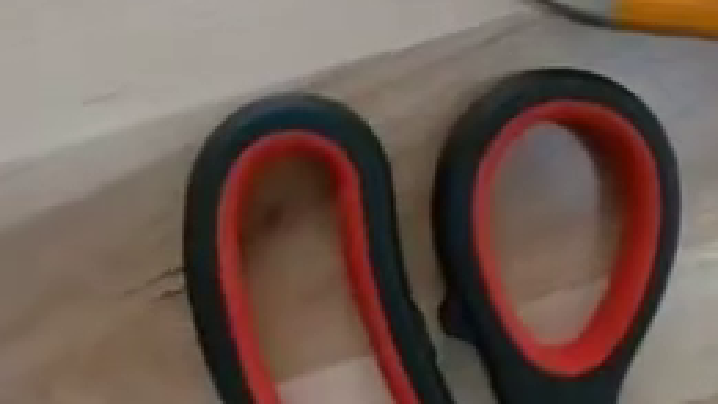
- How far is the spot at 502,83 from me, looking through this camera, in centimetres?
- Approx. 13.3 cm.
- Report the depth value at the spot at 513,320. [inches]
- Approx. 5.3 in.
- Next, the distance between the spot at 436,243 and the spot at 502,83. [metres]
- Approx. 0.025 m.
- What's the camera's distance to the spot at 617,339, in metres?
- Approx. 0.136 m.
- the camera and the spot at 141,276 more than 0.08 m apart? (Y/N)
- Y.
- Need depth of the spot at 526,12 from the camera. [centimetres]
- Approx. 13.2 cm.
